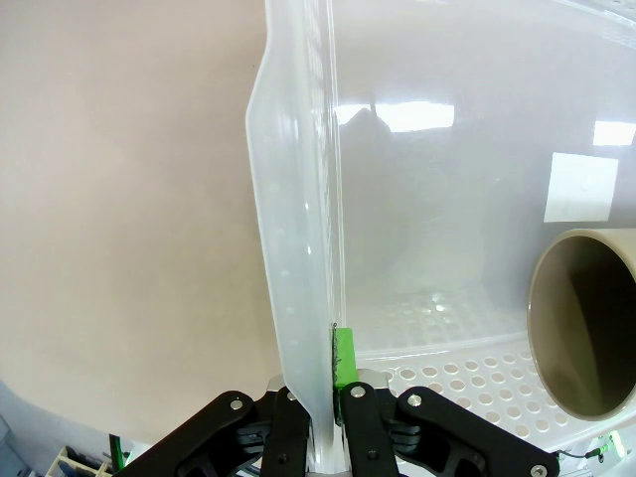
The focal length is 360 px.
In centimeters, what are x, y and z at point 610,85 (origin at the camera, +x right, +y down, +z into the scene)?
(16.1, -8.7, 13.5)

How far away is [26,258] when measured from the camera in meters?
0.22

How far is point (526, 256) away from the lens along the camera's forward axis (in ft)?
0.62

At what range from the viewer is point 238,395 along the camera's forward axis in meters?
0.10

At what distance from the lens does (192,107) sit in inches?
6.49

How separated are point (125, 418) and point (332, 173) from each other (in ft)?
1.00

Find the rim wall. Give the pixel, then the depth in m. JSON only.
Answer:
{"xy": [298, 298], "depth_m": 0.081}

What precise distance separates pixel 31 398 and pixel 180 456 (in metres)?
0.42

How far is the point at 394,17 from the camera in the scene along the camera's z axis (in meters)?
0.14

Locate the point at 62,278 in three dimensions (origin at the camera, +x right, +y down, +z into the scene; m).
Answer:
(-0.191, 0.026, 0.221)

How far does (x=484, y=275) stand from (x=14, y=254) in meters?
0.35

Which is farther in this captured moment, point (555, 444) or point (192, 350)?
point (192, 350)

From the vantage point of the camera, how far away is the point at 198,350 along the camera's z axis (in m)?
0.23

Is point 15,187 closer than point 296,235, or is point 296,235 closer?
point 296,235

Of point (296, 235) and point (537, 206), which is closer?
point (296, 235)

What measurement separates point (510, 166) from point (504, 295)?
0.08 metres

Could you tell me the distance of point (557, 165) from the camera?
0.16 m

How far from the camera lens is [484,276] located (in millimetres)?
195
